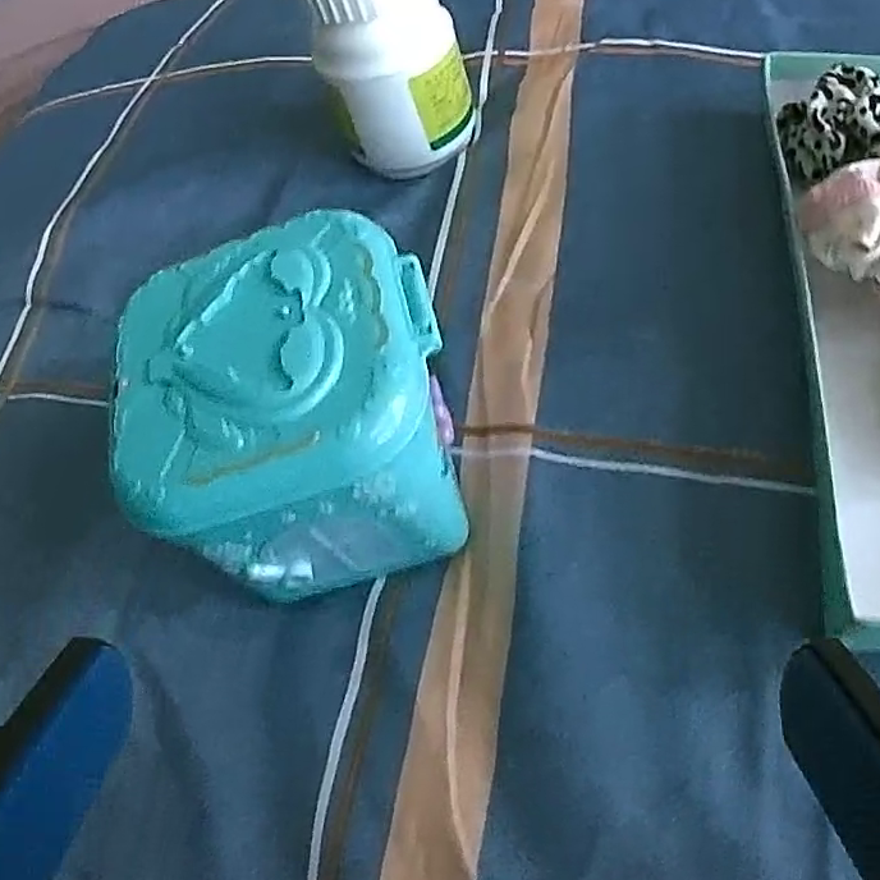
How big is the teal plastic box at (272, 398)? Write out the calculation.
Actual span: about 10.4 cm
Opposite edges: (231, 240), (323, 594)
Span in the image = sqrt((323 - 231)^2 + (594 - 240)^2) = 366 px
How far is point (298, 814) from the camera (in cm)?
19.5
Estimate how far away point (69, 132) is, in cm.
40.1
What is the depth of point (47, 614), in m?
0.243
